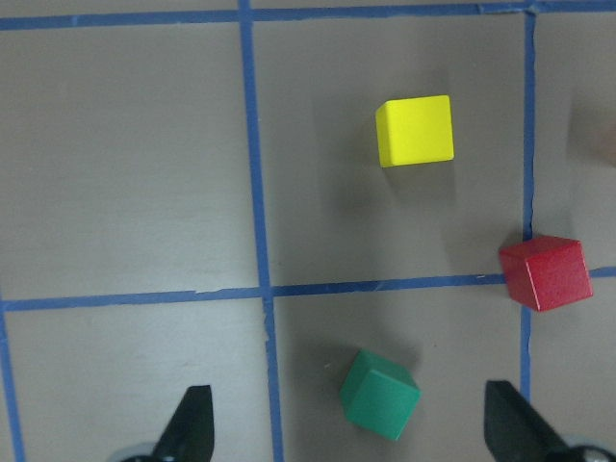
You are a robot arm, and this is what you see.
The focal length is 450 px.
the red block sideways distance from gripper: Right 0.176 meters
the red block up/down offset (gripper frame): Up 0.003 meters
